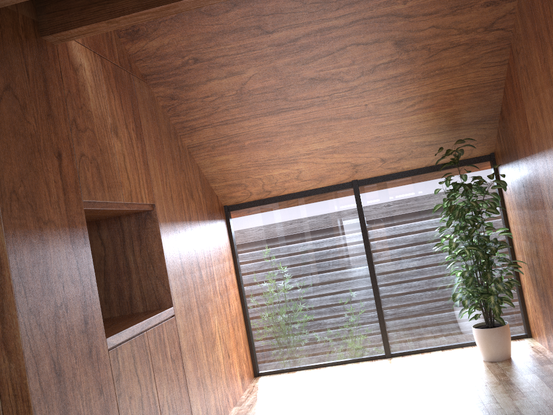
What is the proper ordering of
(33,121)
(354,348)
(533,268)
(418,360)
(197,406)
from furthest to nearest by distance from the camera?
(354,348) > (418,360) > (533,268) > (197,406) > (33,121)

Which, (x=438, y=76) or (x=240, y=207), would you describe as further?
(x=240, y=207)

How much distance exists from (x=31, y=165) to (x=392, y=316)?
133 inches

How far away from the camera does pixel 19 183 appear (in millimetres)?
2051

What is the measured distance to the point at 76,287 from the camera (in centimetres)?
230

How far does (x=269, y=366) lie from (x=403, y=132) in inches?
92.8

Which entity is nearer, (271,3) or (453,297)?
(271,3)

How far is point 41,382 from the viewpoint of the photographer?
1962 millimetres

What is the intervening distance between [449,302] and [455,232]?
0.88 metres

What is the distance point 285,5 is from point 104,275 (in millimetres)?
1984

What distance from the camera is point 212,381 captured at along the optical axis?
3.72 meters

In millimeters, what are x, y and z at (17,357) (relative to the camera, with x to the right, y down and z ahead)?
(-911, 529, 1902)

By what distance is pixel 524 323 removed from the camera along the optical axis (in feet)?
14.6

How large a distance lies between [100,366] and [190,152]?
2166mm

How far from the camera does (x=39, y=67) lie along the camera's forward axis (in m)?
2.34

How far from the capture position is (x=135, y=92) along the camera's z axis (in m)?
3.34

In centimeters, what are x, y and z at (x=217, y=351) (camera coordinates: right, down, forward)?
(-43, 105, 394)

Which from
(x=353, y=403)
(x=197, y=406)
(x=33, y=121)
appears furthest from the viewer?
(x=353, y=403)

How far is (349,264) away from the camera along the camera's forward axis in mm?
4712

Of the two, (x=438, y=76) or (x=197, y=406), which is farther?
(x=438, y=76)

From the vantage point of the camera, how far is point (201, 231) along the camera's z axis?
162 inches

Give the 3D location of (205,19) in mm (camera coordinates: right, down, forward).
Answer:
(-425, -1116, 3190)

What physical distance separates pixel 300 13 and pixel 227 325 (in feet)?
7.99
